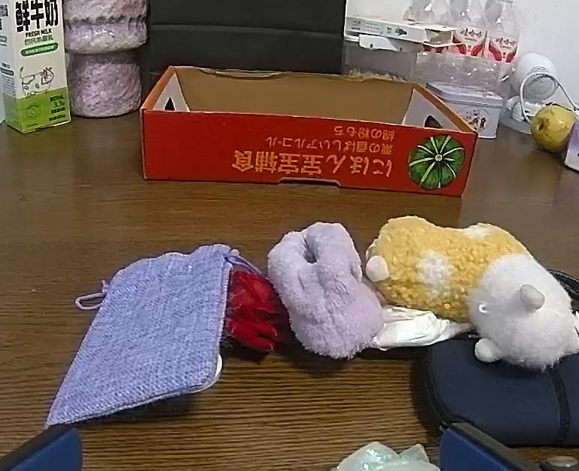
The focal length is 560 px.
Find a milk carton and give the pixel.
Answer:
(31, 47)

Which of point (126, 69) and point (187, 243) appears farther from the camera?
point (126, 69)

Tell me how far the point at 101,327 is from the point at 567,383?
10.52 inches

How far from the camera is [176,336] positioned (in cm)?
26.5

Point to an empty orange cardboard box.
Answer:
(303, 149)

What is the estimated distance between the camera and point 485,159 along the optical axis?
2.249 feet

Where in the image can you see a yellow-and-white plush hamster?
(467,284)

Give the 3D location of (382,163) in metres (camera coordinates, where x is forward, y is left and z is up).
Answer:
(0.537, -0.090, 0.070)

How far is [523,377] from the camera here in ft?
0.900

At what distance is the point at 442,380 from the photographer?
0.910 feet

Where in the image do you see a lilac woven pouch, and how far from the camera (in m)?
(152, 331), 0.284 m

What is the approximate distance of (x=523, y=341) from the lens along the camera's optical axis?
0.846 feet

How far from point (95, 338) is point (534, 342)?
0.778ft

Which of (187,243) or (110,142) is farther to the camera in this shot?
(110,142)

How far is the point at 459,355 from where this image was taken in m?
0.291

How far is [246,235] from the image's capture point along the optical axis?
44.7cm

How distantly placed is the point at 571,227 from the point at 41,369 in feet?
1.653

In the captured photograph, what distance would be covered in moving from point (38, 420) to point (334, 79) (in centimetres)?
58.0

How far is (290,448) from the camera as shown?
0.258m

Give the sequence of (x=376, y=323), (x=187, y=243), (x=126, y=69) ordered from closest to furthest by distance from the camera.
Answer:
1. (x=376, y=323)
2. (x=187, y=243)
3. (x=126, y=69)

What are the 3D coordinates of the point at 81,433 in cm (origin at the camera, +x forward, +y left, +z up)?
(25.2, 10.3, -9.7)
